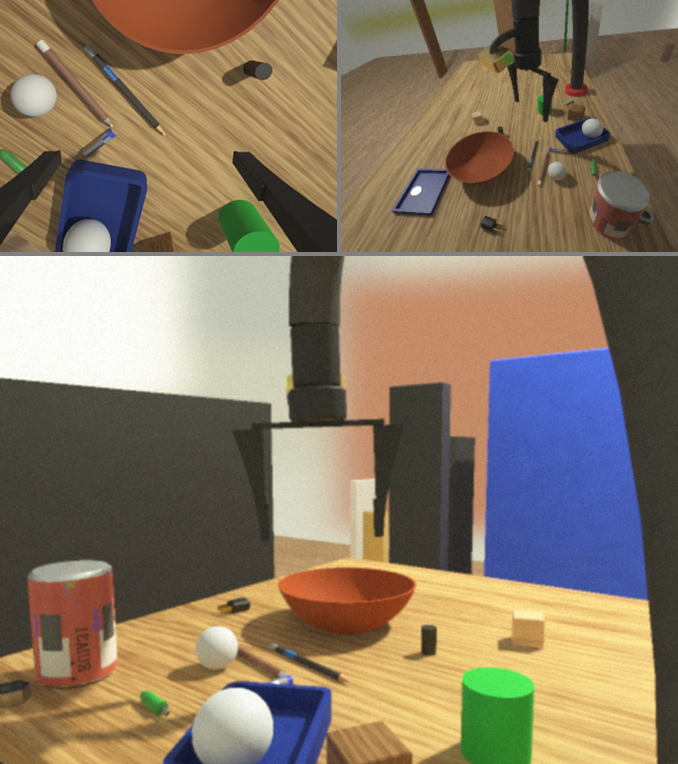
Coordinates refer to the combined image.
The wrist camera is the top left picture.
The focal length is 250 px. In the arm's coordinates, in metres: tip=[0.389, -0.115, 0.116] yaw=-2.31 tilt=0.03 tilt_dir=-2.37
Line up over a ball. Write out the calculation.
Ball: pixel (33, 95)
Spot straight below the gripper: (143, 102)
Offset right in the picture: about -0.103 m
Offset up in the picture: about 0.017 m
Picture right, in the arm's axes = (cos(yaw), sin(yaw)) = (cos(-2.31), sin(-2.31)) = (-0.674, -0.739)
Picture up, in the arm's axes = (-sin(yaw), cos(yaw)) = (0.739, -0.674)
Move = offset right * picture right + offset up * picture up = -0.103 * (-0.674, -0.739) + 0.017 * (0.739, -0.674) = (0.082, 0.065) m
Target = tip + move = (0.389, -0.115) + (0.082, 0.065) = (0.471, -0.050) m
Distance to move = sqrt(0.082^2 + 0.065^2) = 0.105 m
Lined up to begin with (within 0.02 m)? 0.105 >= 0.02, so no
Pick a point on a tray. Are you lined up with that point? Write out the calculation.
Tray: pixel (103, 201)
Spot straight below the gripper: (143, 102)
Offset right in the picture: about -0.050 m
Offset up in the picture: about -0.127 m
Picture right, in the arm's axes = (cos(yaw), sin(yaw)) = (cos(-2.31), sin(-2.31)) = (-0.674, -0.739)
Picture up, in the arm's axes = (-sin(yaw), cos(yaw)) = (0.739, -0.674)
Move = offset right * picture right + offset up * picture up = -0.050 * (-0.674, -0.739) + (-0.127) * (0.739, -0.674) = (-0.060, 0.123) m
Target = tip + move = (0.389, -0.115) + (-0.060, 0.123) = (0.329, 0.008) m
Distance to move = sqrt((-0.060)^2 + 0.123^2) = 0.137 m
Lined up (within 0.02 m)? 0.137 >= 0.02, so no
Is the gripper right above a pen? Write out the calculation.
Pen: pixel (73, 81)
Spot straight below the gripper: (143, 102)
Offset right in the picture: about -0.073 m
Offset up in the picture: about 0.025 m
Picture right, in the arm's axes = (cos(yaw), sin(yaw)) = (cos(-2.31), sin(-2.31)) = (-0.674, -0.739)
Picture up, in the arm's axes = (-sin(yaw), cos(yaw)) = (0.739, -0.674)
Move = offset right * picture right + offset up * picture up = -0.073 * (-0.674, -0.739) + 0.025 * (0.739, -0.674) = (0.068, 0.037) m
Target = tip + move = (0.389, -0.115) + (0.068, 0.037) = (0.457, -0.078) m
Distance to move = sqrt(0.068^2 + 0.037^2) = 0.077 m
Lined up (within 0.02 m)? 0.077 >= 0.02, so no
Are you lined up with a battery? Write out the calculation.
Battery: pixel (99, 142)
Spot straight below the gripper: (143, 102)
Offset right in the picture: about -0.049 m
Offset up in the picture: about -0.044 m
Picture right, in the arm's axes = (cos(yaw), sin(yaw)) = (cos(-2.31), sin(-2.31)) = (-0.674, -0.739)
Picture up, in the arm's axes = (-sin(yaw), cos(yaw)) = (0.739, -0.674)
Move = offset right * picture right + offset up * picture up = -0.049 * (-0.674, -0.739) + (-0.044) * (0.739, -0.674) = (0.001, 0.066) m
Target = tip + move = (0.389, -0.115) + (0.001, 0.066) = (0.390, -0.049) m
Distance to move = sqrt(0.001^2 + 0.066^2) = 0.066 m
Lined up (within 0.02 m)? 0.066 >= 0.02, so no
